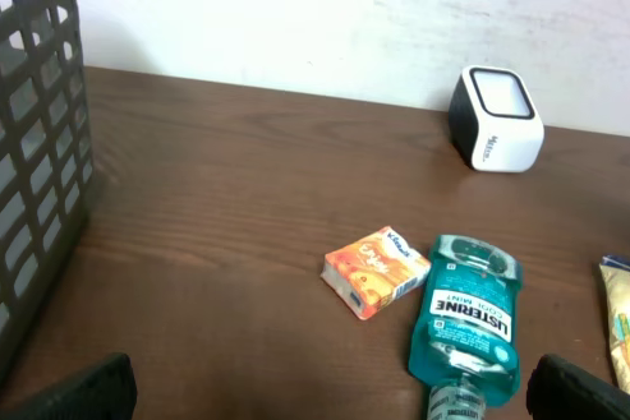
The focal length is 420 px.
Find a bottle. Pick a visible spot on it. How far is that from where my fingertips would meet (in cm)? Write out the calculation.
Where the fingertips would meet: at (325, 377), depth: about 9.5 cm
Bottle: at (463, 359), depth: about 25.6 cm
Forward = object depth - fingertip depth = 25.6 - 9.5 = 16.1 cm
Right of the fingertips: about 8.4 cm
Down from the fingertips: about 4.6 cm
Distance = sqrt(forward^2 + right^2 + down^2) = sqrt(16.1^2 + 8.4^2 + 4.6^2) = 18.7 cm
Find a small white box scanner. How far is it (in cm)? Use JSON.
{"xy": [497, 128], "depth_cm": 47.1}
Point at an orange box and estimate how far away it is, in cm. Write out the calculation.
Position in the image: (375, 268)
Edges: (357, 241), (394, 299)
Apparent size = sqrt((394 - 357)^2 + (299 - 241)^2) = 69 px
Actual size: about 5.5 cm
Distance from the camera = focal length * actual size / apparent size = 420 * 5.5 / 69 = 33.5 cm
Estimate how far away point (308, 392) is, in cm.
26.2
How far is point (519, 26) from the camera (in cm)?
55.6
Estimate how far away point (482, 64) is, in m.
0.586
